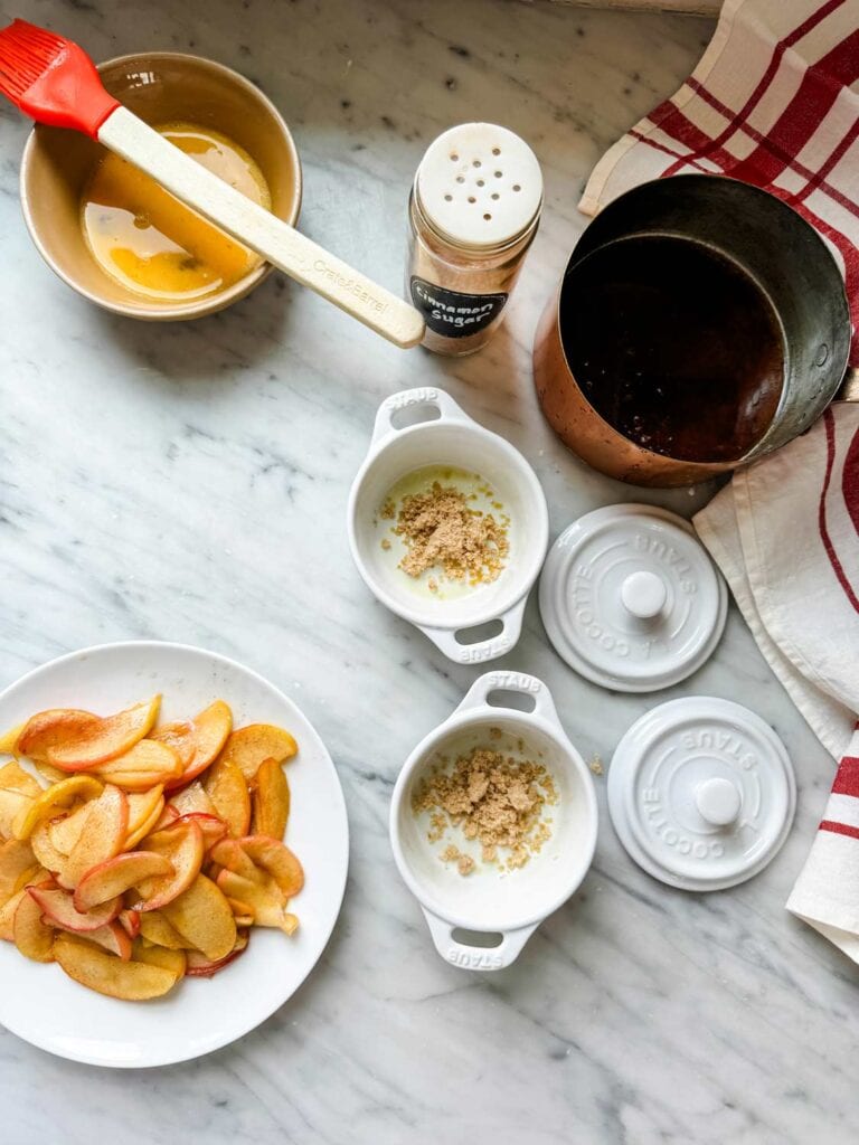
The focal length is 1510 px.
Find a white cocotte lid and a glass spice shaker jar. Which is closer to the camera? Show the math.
White cocotte lid: at (700, 793), depth ≈ 76.7 cm
Glass spice shaker jar: at (470, 232), depth ≈ 68.1 cm
Depths: 68.1 < 76.7
Closer: glass spice shaker jar
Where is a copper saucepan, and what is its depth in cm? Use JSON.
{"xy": [728, 336], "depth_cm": 77.9}
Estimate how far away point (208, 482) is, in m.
0.793
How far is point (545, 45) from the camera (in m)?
0.806
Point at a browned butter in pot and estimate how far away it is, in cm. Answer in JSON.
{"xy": [675, 347], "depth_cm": 77.4}
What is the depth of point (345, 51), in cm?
80.0
